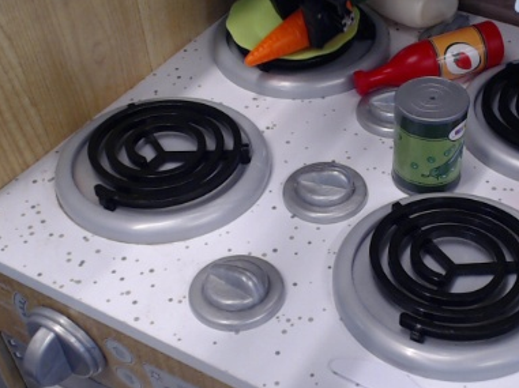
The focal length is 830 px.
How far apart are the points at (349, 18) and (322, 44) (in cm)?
4.1
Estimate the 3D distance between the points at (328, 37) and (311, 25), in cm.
2.8
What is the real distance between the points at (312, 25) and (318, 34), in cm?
0.9
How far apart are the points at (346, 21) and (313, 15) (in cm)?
2.2
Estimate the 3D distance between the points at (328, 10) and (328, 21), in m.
0.01
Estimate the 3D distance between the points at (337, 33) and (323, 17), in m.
0.04
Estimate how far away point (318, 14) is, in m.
0.55
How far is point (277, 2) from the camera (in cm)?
59.7
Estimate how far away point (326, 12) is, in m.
0.55
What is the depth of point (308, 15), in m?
0.56
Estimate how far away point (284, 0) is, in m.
0.60
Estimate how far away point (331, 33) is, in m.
0.59
